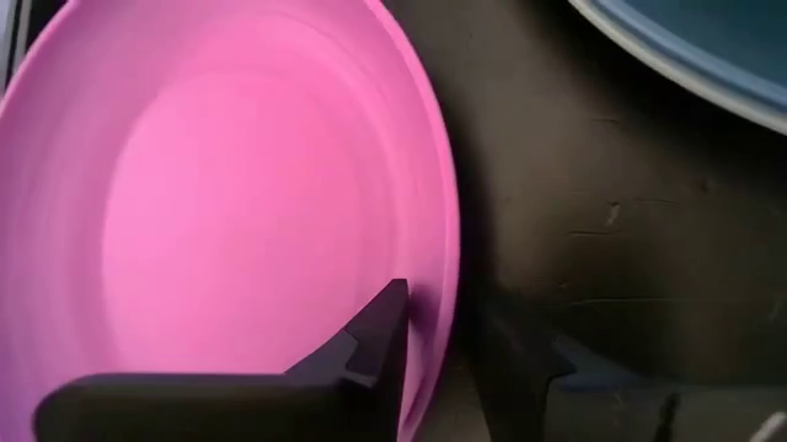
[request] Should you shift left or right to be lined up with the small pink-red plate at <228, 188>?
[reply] Left.
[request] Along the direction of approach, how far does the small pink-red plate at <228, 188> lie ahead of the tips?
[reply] Roughly 1.7 in.
